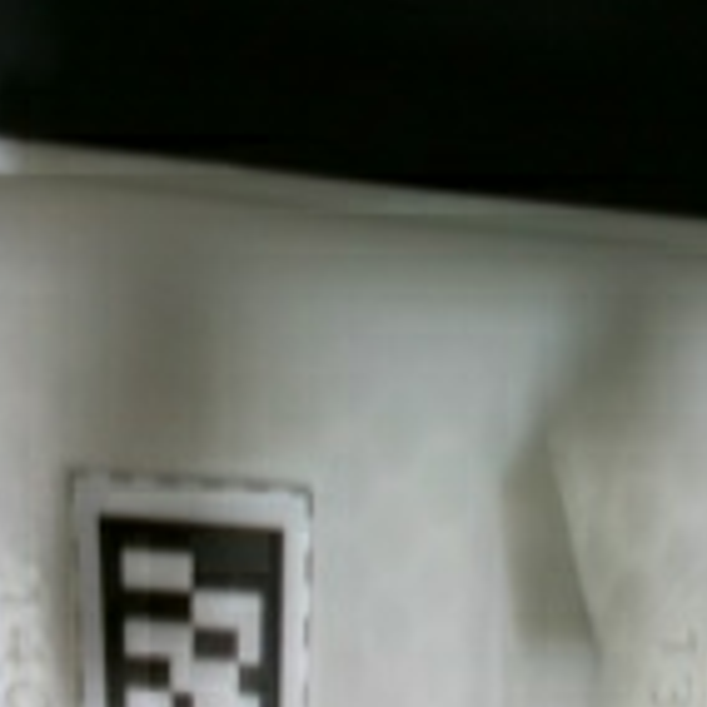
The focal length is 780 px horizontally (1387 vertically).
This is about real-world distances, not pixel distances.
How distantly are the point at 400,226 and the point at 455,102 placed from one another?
0.046 ft

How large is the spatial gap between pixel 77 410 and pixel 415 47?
43mm

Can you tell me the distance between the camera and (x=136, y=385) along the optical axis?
0.087 m

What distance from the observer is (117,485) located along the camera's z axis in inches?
3.50

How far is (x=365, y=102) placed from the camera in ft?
0.304

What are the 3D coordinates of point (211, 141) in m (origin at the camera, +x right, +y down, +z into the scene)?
(-0.017, -0.014, 0.095)

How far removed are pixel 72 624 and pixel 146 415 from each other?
17mm

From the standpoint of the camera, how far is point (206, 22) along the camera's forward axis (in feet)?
0.302

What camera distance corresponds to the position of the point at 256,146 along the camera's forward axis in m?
0.095

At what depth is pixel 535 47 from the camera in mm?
91

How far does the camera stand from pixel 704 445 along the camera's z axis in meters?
0.084

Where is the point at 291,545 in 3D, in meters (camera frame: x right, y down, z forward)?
(-0.007, 0.012, 0.089)

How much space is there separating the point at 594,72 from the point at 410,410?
0.104 feet

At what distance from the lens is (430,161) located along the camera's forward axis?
0.306ft

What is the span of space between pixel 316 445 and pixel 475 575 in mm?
20

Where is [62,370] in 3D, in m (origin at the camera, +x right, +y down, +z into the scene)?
(-0.030, 0.001, 0.087)

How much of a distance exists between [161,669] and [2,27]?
4.4cm

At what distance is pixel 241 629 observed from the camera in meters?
0.092
